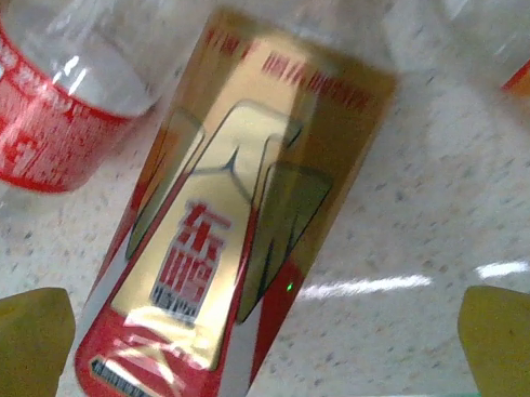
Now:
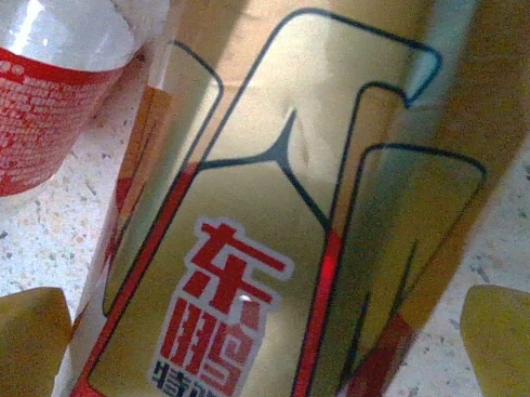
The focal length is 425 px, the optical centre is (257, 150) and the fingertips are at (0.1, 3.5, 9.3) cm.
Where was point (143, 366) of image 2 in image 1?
[147, 290]
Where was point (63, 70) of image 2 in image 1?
[109, 114]
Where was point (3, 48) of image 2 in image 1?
[80, 99]
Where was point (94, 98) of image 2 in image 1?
[122, 132]
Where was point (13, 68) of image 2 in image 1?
[83, 111]
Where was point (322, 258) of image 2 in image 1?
[249, 221]
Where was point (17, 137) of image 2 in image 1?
[74, 154]
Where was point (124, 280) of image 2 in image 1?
[141, 238]
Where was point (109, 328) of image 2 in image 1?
[128, 268]
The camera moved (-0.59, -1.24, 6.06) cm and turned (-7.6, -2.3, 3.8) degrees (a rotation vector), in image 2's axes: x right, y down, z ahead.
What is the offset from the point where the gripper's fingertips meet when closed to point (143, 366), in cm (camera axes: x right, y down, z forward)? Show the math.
In image 1: (147, 290)
Lens distortion: small
Corrected for the turn = (147, 290) rotated by (7.6, 2.3, -3.8) degrees = (176, 235)
Parallax in y = 235 - 366 = -131 px
Pixels from centre = 235 - 150 = 85 px
Depth = (focal length * move down - pixels from centre * move ahead) / parallax = (425 * (-1.24) - 85 * 6.06) / (-131) = (-527 - 515.1) / (-131) = -1042.1 / (-131) = 8.0 cm
Right of the camera = (x - centre x) * depth / focal length = (143 - 257) * 8.0 / 425 = -2.1 cm
Down from the camera = (y - centre y) * depth / focal length = (366 - 150) * 8.0 / 425 = 4.1 cm
From the fingertips = (right, down, depth) - fingertips = (-2.1, 4.1, 8.0) - (0.1, 3.5, 9.3) = (-2.2, 0.6, -1.3) cm
Between the fingers? maybe
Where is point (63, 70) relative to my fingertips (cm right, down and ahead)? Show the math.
In image 1: (109, 114)
Lens distortion: small
Corrected for the turn = (109, 114) rotated by (7.6, 2.3, -3.8) degrees = (121, 67)
Parallax in x = 121 - 63 = 58 px
Pixels from centre = 121 - 257 = -136 px
Depth = (focal length * move right - pixels from centre * move ahead) / parallax = (425 * (-0.59) - (-136) * 6.06) / 58 = (-250.75 - (-824.16)) / 58 = 573.41 / 58 = 9.9 cm
Right of the camera = (x - centre x) * depth / focal length = (63 - 257) * 9.9 / 425 = -4.5 cm
Down from the camera = (y - centre y) * depth / focal length = (70 - 150) * 9.9 / 425 = -1.9 cm
From the fingertips = (right, down, depth) - fingertips = (-4.5, -1.9, 9.9) - (0.1, 3.5, 9.3) = (-4.6, -5.4, 0.6) cm
Between the fingers? no
